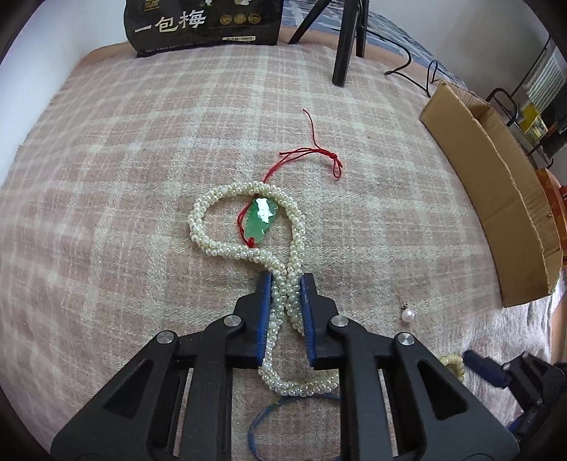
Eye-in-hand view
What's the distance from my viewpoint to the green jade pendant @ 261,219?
~131 mm

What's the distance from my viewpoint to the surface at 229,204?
~133 mm

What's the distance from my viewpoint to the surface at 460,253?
~141 mm

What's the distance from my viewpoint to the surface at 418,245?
~138 mm

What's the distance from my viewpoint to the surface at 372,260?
~130 mm

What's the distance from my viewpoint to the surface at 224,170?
~141 mm

